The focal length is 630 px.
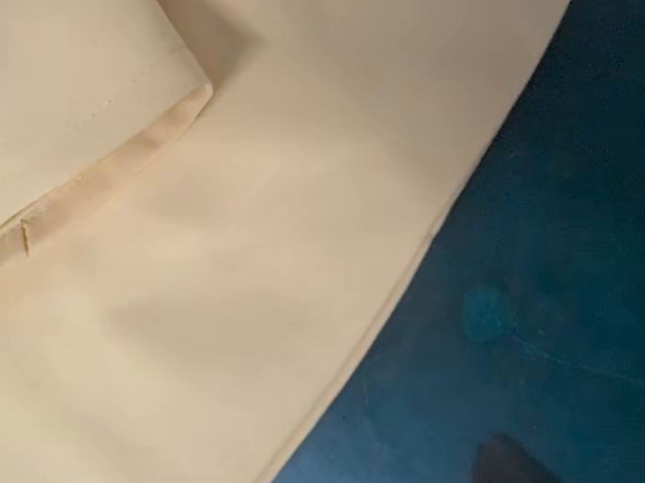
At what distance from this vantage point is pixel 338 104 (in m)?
0.203

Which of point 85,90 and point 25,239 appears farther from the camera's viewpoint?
point 25,239

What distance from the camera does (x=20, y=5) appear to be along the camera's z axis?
0.189m

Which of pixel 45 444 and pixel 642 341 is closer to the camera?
pixel 642 341

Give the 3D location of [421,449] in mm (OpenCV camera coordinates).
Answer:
(24, 53, 206)

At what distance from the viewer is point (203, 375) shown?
21.3 cm

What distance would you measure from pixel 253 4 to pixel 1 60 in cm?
8.8

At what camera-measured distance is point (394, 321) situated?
20.5 centimetres

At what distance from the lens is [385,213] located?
0.664ft

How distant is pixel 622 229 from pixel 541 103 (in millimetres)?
36

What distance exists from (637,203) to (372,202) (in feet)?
0.216

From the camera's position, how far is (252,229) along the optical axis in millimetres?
208

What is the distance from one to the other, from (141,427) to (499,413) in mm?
108

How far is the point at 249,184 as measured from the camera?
0.208 meters

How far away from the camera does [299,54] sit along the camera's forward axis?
20.4 centimetres

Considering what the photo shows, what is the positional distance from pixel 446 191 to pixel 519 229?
21mm

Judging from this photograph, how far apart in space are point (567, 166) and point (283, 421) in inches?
4.21

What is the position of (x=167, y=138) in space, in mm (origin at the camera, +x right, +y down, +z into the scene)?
(-52, -33, 209)

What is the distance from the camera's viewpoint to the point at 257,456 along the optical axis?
212 mm

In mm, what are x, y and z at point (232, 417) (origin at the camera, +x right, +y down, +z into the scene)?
(-30, 51, 212)
